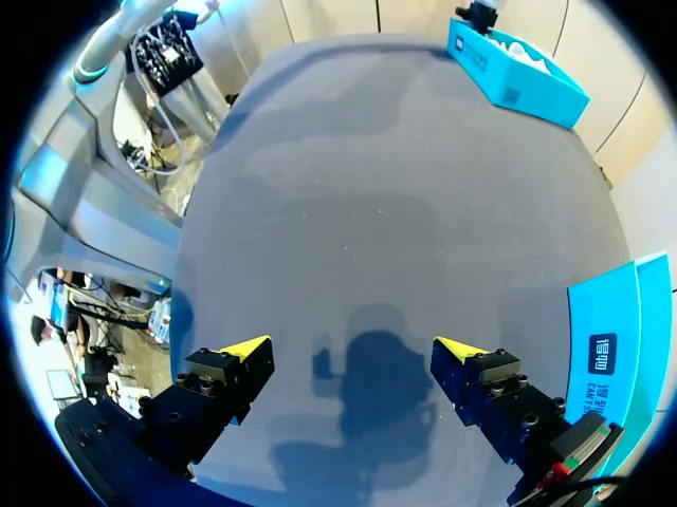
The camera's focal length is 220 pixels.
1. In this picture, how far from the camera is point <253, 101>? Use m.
0.42 meters
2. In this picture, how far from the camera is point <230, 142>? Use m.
0.37 meters
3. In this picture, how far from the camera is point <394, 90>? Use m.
0.37 meters
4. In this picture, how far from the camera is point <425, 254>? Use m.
0.26 meters
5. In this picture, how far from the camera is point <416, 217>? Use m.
0.28 meters
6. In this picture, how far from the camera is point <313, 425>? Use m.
0.22 meters
